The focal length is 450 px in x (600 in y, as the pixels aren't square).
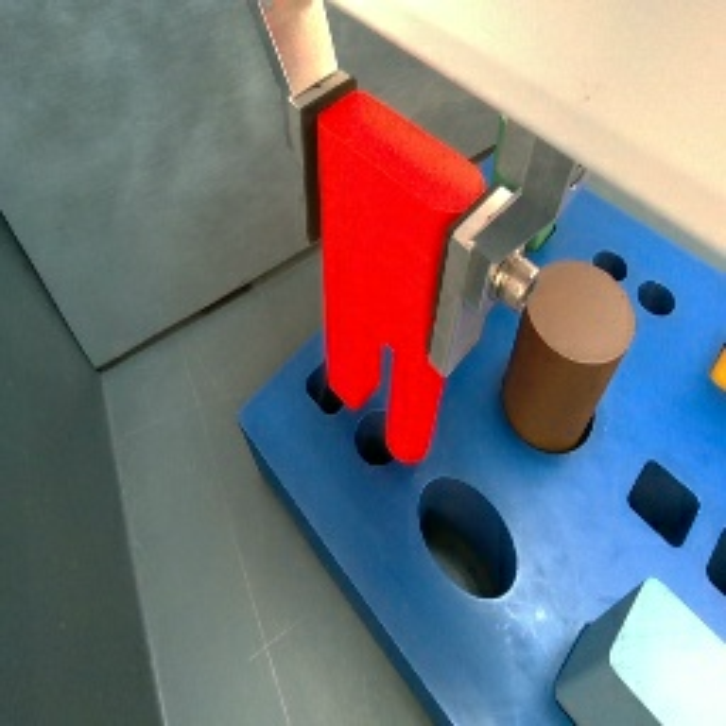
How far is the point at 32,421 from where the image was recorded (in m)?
0.224

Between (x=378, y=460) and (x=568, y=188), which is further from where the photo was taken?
(x=378, y=460)

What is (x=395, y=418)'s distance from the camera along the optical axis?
0.559ft

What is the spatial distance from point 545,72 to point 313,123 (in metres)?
0.077

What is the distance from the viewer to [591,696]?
5.30 inches

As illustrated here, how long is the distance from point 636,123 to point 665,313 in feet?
0.749

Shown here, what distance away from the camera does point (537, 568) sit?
0.588 feet

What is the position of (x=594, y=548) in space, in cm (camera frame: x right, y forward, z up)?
(9.8, 18.1, -5.6)

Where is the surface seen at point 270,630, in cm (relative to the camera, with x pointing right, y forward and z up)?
(-4.2, 22.3, -10.0)

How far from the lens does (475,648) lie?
0.168 metres

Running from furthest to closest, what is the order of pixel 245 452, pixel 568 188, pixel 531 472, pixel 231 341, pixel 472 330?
pixel 231 341, pixel 245 452, pixel 531 472, pixel 472 330, pixel 568 188

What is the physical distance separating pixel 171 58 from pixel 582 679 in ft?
1.092

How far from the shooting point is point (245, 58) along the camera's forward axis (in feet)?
0.996

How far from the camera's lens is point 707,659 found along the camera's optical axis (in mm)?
118

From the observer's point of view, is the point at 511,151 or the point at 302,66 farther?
the point at 302,66

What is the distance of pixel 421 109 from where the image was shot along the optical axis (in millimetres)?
347

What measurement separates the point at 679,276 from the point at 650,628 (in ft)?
0.582

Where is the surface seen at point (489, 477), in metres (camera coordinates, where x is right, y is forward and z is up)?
(0.060, 0.198, -0.037)

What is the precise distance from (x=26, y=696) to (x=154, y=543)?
0.290ft

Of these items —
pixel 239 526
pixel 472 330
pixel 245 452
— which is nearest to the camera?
pixel 472 330

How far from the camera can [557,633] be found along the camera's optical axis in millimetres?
168

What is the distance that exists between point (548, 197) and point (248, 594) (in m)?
0.205

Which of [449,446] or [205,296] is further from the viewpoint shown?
[205,296]
